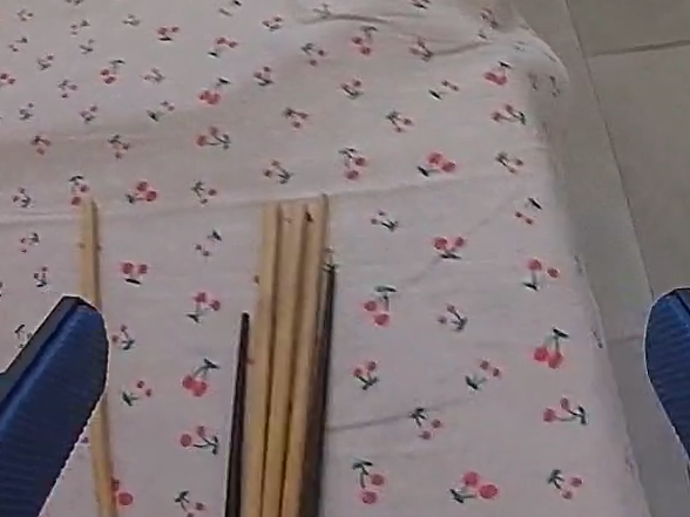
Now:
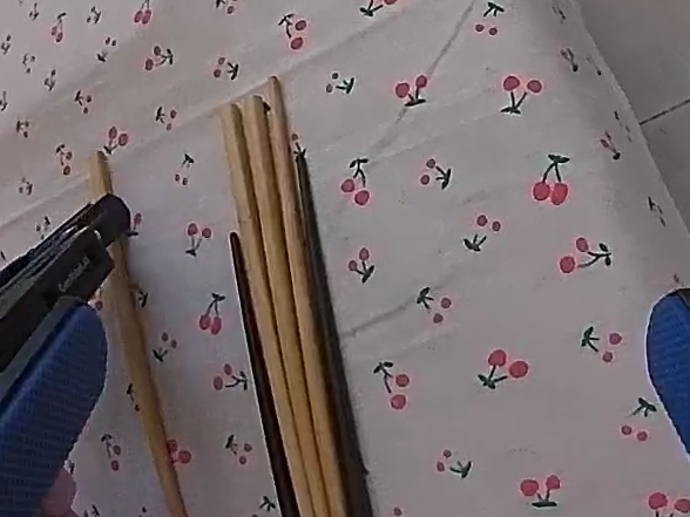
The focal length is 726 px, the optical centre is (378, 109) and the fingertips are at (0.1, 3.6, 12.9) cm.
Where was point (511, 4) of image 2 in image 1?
[547, 205]
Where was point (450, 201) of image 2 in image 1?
[460, 342]
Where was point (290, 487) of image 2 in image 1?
out of view
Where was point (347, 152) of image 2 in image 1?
[376, 278]
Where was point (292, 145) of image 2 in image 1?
[325, 257]
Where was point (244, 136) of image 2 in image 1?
[282, 235]
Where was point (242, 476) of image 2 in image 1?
out of view
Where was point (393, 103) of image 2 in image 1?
[429, 251]
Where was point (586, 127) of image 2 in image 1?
[585, 316]
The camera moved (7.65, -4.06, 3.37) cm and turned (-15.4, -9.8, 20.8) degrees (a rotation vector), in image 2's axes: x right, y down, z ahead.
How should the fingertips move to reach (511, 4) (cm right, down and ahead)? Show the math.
In image 1: (547, 205)
Lens distortion: small
Corrected for the turn = (547, 205) rotated by (15.4, 9.8, -20.8) degrees = (674, -83)
Shift in x = 674 - 511 = 163 px
Pixels from centre = 674 - 378 = 296 px
Depth = (focal length · move right - pixels from centre · move ahead) / shift = (726 · 7.65 - 296 · 3.37) / 163 = (5553.9 - 997.52) / 163 = 4556.38 / 163 = 28.0 cm
Right of the camera = (x - centre x) · depth / focal length = (511 - 378) · 28.0 / 726 = 5.1 cm
Down from the camera = (y - centre y) · depth / focal length = (4 - 109) · 28.0 / 726 = -4.0 cm
Offset = (right, down, depth) - fingertips = (5.1, -4.0, 28.0) - (0.1, 3.6, 12.9) = (5.0, -7.6, 15.1) cm
Would the fingertips close on that exact spot? no
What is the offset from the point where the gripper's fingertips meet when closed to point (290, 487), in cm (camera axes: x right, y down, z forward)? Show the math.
In image 1: out of view, so can't triangulate
Estimated depth ≈ 25.1 cm
Right of the camera ≈ -3.4 cm
Down from the camera ≈ 14.6 cm
Offset = (right, down, depth) - fingertips = (-3.4, 14.6, 25.1) - (0.1, 3.6, 12.9) = (-3.5, 11.0, 12.2) cm
Would the fingertips close on that exact spot? no
